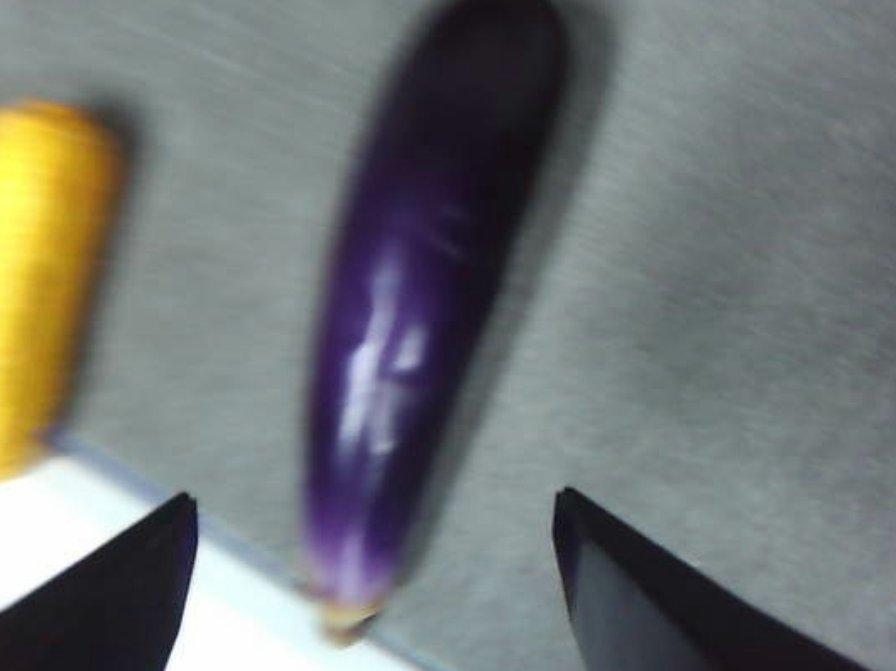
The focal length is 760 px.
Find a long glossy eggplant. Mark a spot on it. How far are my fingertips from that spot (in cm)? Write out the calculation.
Where the fingertips would meet: pixel (381, 515), depth ~ 12.3 cm
Long glossy eggplant: pixel (421, 293), depth ~ 19.9 cm
Forward = object depth - fingertip depth = 19.9 - 12.3 = 7.6 cm
Right of the fingertips ~ 1.1 cm
Down from the fingertips ~ -4.0 cm
Distance = sqrt(forward**2 + right**2 + down**2) = sqrt(7.6**2 + 1.1**2 + (-4.0)**2) = 8.7 cm
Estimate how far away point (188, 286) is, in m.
0.26
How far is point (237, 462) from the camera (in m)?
0.26
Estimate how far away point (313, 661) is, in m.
0.25
